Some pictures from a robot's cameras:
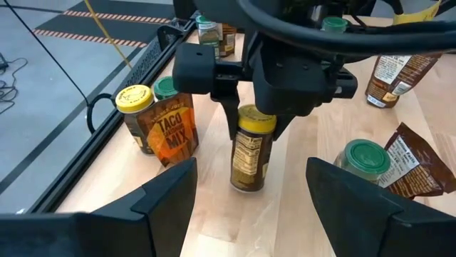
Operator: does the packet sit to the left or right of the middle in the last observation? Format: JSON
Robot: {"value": "right"}
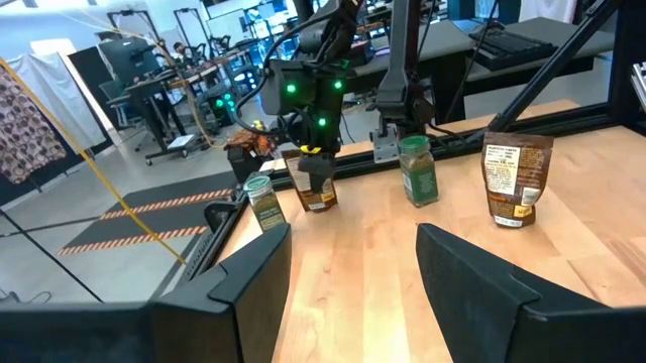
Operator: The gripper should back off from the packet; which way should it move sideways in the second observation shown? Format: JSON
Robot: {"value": "left"}
